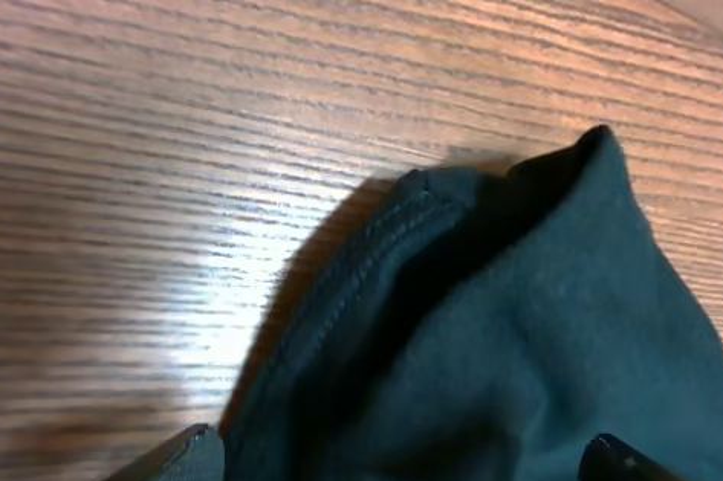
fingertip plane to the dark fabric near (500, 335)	5 cm
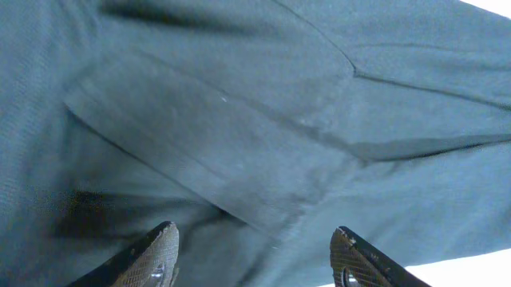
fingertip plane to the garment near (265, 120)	10 cm
